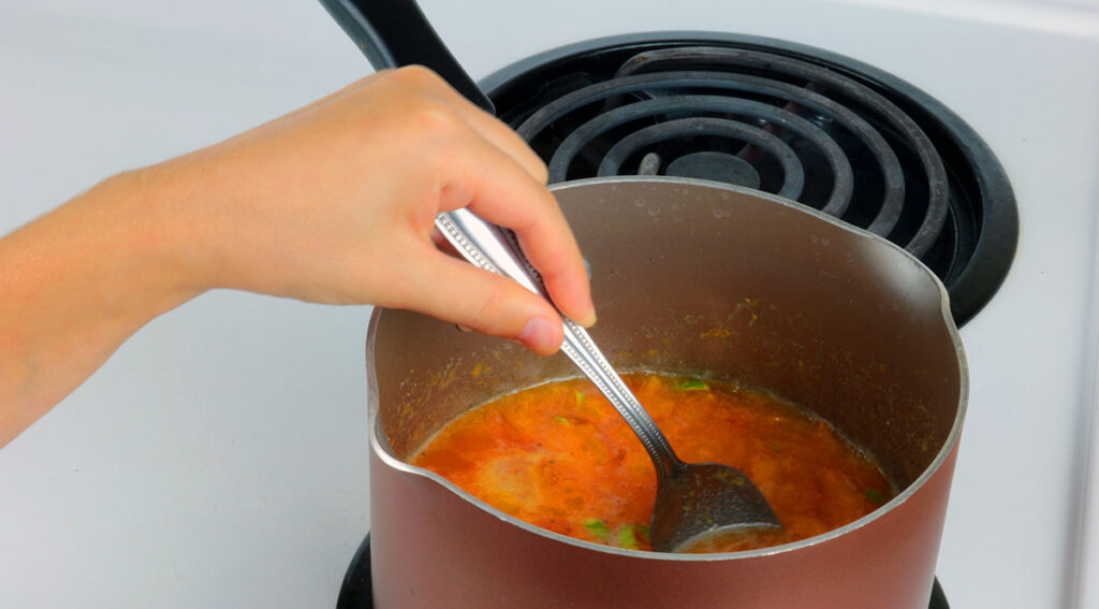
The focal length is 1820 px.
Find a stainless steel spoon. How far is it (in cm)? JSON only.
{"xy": [676, 479], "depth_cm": 55.3}
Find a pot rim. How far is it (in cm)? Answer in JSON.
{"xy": [727, 554], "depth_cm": 42.3}
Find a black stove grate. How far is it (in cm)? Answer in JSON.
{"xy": [776, 139], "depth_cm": 66.9}
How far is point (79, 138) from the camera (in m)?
0.694
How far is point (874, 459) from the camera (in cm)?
59.9
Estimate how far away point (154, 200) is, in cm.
46.6
